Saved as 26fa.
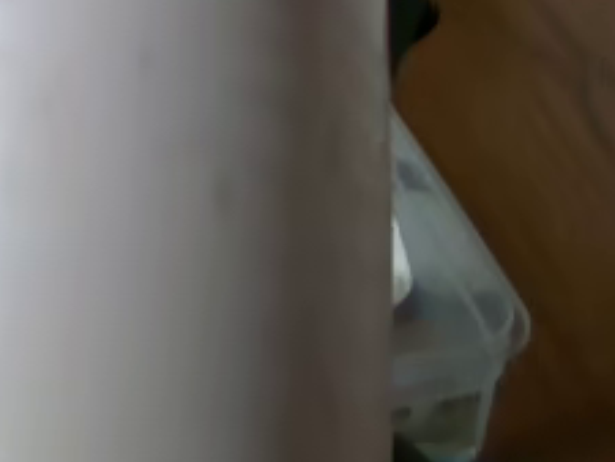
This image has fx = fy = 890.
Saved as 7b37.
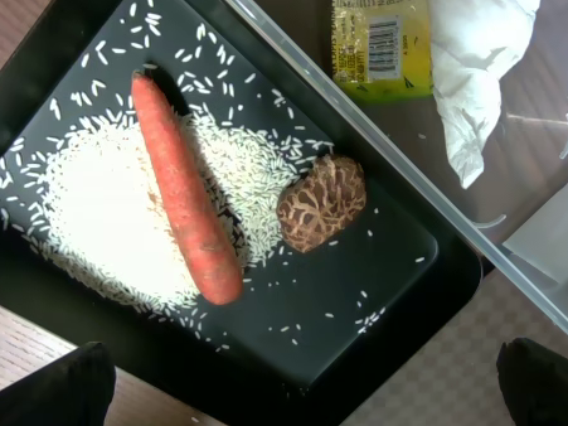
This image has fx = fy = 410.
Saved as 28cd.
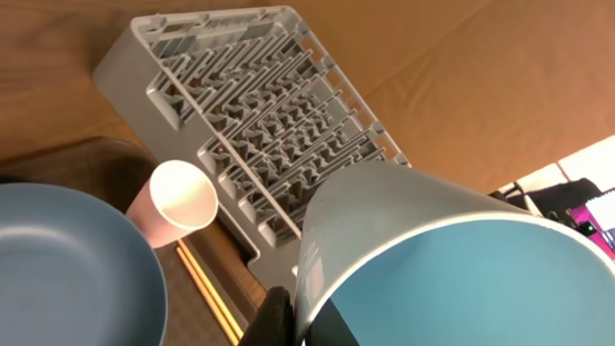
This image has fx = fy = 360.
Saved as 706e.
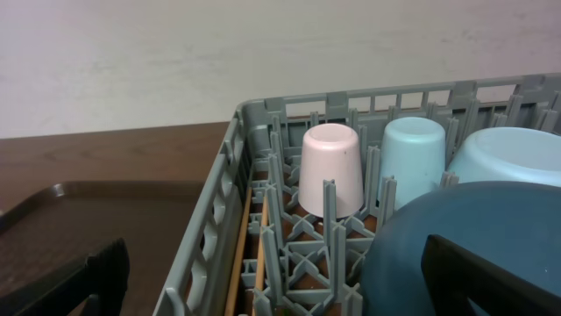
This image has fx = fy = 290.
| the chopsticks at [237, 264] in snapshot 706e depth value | 270 mm |
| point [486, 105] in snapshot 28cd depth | 884 mm |
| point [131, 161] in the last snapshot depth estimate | 527 mm |
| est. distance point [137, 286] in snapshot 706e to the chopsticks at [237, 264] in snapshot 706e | 110 mm |
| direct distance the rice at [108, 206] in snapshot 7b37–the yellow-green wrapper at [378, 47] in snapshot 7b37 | 175 mm |
